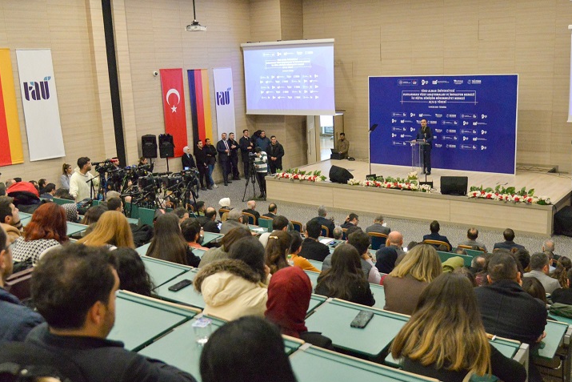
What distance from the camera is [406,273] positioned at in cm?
327

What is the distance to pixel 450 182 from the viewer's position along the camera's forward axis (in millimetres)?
9561

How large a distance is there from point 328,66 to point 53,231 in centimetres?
997

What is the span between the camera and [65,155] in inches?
440

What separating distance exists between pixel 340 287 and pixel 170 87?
409 inches

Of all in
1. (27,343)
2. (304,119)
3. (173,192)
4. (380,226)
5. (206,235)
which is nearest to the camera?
(27,343)

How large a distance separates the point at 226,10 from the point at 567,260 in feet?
36.5

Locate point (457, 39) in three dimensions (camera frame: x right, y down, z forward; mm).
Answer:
(3990, -3523, 12560)

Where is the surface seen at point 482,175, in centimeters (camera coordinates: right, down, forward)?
(425, -33, 1171)

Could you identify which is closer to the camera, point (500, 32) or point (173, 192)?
point (173, 192)

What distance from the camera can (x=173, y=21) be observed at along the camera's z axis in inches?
506

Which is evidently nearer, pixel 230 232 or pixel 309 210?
pixel 230 232

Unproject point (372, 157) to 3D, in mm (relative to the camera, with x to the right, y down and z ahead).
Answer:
(2124, -825, 13437)

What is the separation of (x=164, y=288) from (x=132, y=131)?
936 cm

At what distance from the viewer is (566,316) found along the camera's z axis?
3.48m

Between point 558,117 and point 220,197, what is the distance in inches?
298

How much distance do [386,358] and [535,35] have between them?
36.5 feet

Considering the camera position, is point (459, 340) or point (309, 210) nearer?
point (459, 340)

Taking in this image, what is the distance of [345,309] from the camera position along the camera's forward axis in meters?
2.97

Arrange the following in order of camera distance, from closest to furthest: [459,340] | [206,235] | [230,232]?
[459,340] → [230,232] → [206,235]

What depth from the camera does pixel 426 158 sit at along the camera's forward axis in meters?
12.0

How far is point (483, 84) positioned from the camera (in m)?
11.5

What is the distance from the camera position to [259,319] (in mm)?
1390
